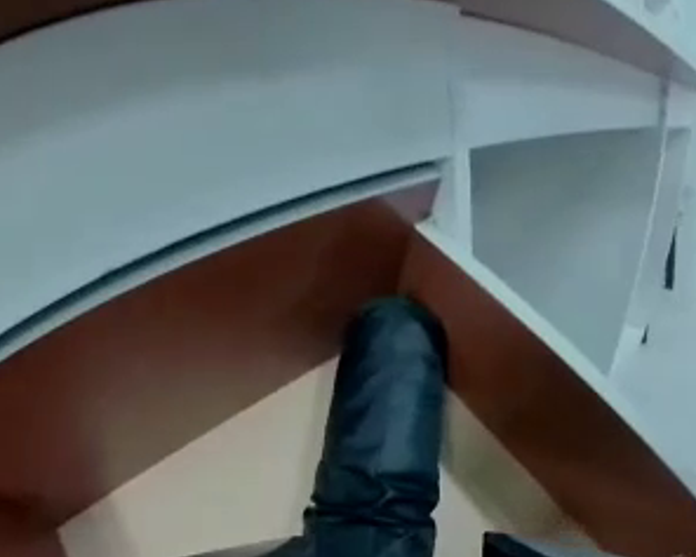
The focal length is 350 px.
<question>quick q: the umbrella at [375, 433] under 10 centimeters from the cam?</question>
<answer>no</answer>
